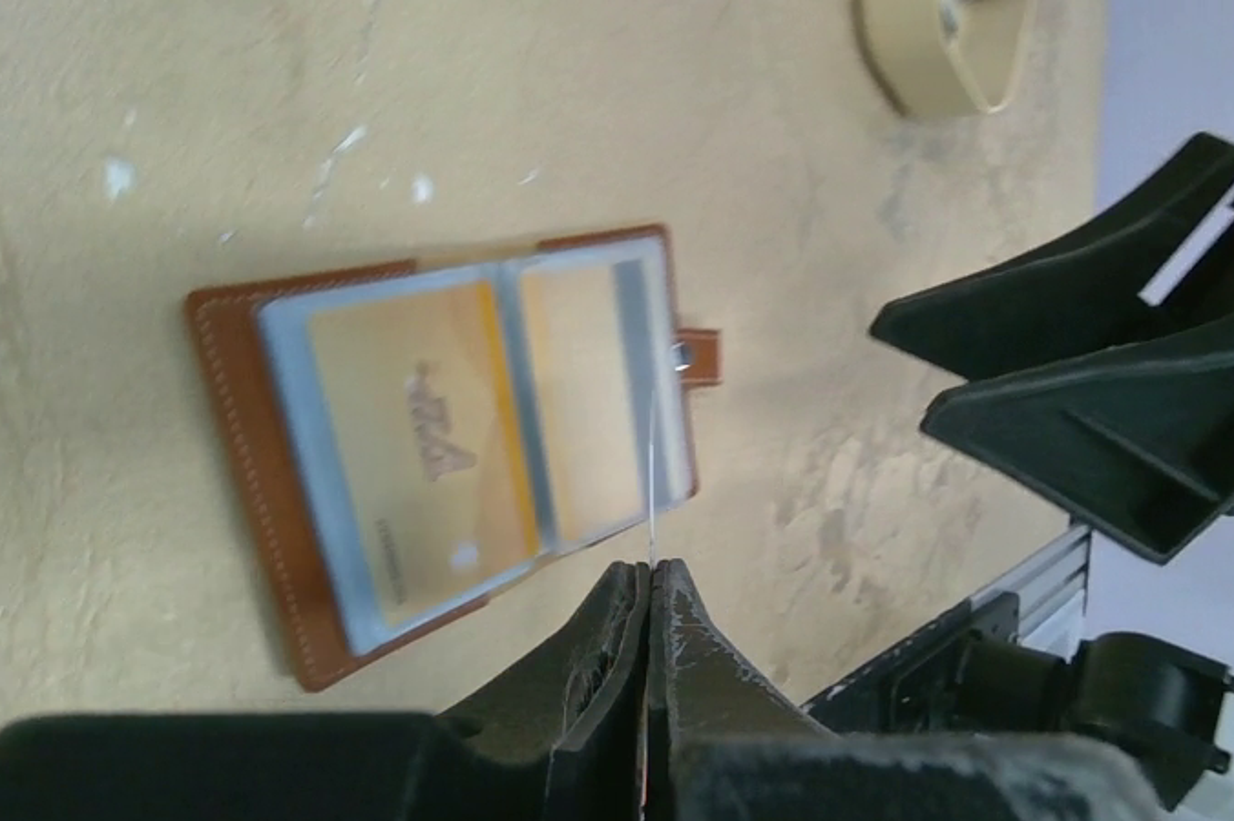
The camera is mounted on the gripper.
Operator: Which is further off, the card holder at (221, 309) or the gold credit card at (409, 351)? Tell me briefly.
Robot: Probably the gold credit card.
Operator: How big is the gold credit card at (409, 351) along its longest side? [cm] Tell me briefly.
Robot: It comes to about 8.4 cm.
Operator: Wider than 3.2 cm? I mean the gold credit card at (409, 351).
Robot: Yes.
